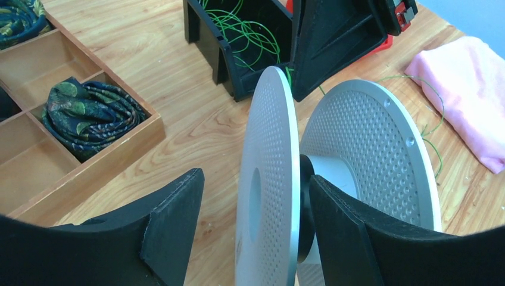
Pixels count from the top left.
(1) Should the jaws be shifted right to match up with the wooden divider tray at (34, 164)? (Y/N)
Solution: N.
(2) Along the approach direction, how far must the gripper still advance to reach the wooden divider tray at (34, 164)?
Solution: Around 7.1 cm forward.
